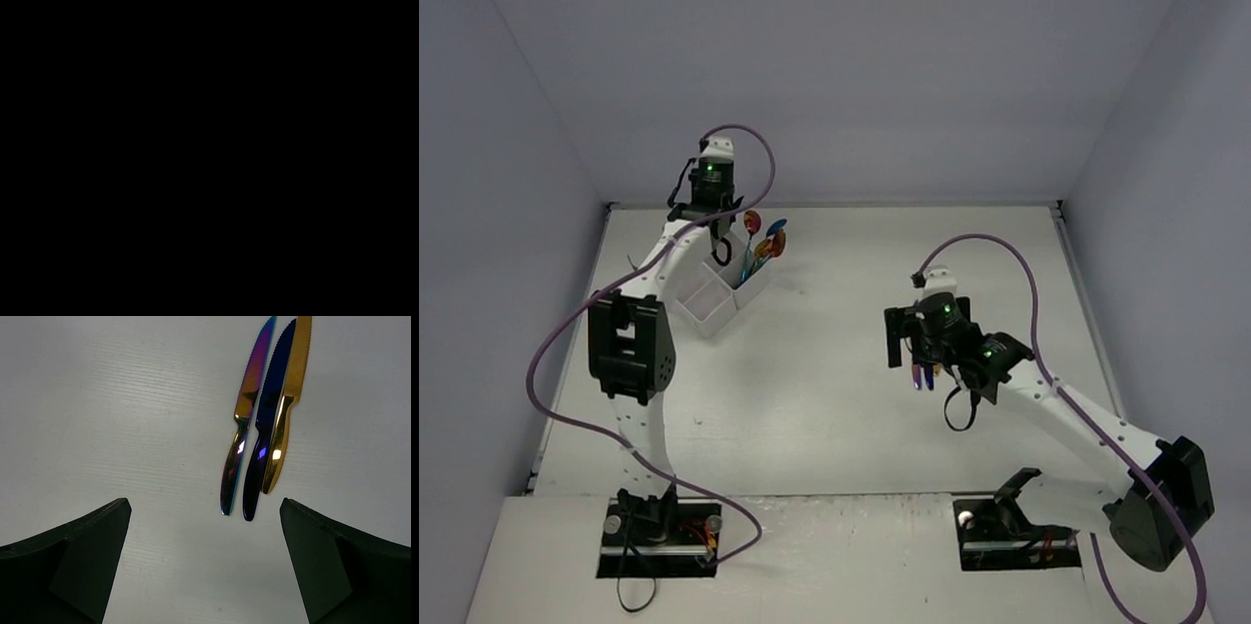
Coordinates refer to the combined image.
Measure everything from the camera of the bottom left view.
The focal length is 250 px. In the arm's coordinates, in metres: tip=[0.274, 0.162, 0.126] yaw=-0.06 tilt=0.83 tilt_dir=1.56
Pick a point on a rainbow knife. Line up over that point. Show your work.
Rainbow knife: at (247, 425)
Going straight down, the gripper lands at: (211, 485)
Error right in the picture ≈ 0.039 m
Error up in the picture ≈ 0.063 m
Picture right, in the arm's axes = (cos(yaw), sin(yaw)) = (cos(-0.06), sin(-0.06)) = (0.998, -0.060)
Picture up, in the arm's axes = (-sin(yaw), cos(yaw)) = (0.060, 0.998)
Move = error right × picture right + error up × picture up = 0.039 × (0.998, -0.060) + 0.063 × (0.060, 0.998) = (0.043, 0.061) m
New position = tip + move = (0.274, 0.162) + (0.043, 0.061) = (0.317, 0.223) m
Distance to move = √(0.043² + 0.061²) = 0.075 m
Lined up already (within 0.02 m)? 0.075 ≥ 0.02, so no
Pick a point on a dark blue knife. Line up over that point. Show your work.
Dark blue knife: at (269, 431)
Going straight down, the gripper lands at: (211, 485)
Error right in the picture ≈ 0.062 m
Error up in the picture ≈ 0.057 m
Picture right, in the arm's axes = (cos(yaw), sin(yaw)) = (cos(-0.06), sin(-0.06)) = (0.998, -0.060)
Picture up, in the arm's axes = (-sin(yaw), cos(yaw)) = (0.060, 0.998)
Move = error right × picture right + error up × picture up = 0.062 × (0.998, -0.060) + 0.057 × (0.060, 0.998) = (0.065, 0.053) m
New position = tip + move = (0.274, 0.162) + (0.065, 0.053) = (0.339, 0.215) m
Distance to move = √(0.065² + 0.053²) = 0.084 m
Lined up already (within 0.02 m)? 0.084 ≥ 0.02, so no
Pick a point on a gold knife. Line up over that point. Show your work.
Gold knife: at (290, 406)
Going straight down, the gripper lands at: (211, 485)
Error right in the picture ≈ 0.083 m
Error up in the picture ≈ 0.083 m
Picture right, in the arm's axes = (cos(yaw), sin(yaw)) = (cos(-0.06), sin(-0.06)) = (0.998, -0.060)
Picture up, in the arm's axes = (-sin(yaw), cos(yaw)) = (0.060, 0.998)
Move = error right × picture right + error up × picture up = 0.083 × (0.998, -0.060) + 0.083 × (0.060, 0.998) = (0.088, 0.078) m
New position = tip + move = (0.274, 0.162) + (0.088, 0.078) = (0.362, 0.240) m
Distance to move = √(0.088² + 0.078²) = 0.118 m
Lined up already (within 0.02 m)? 0.118 ≥ 0.02, so no
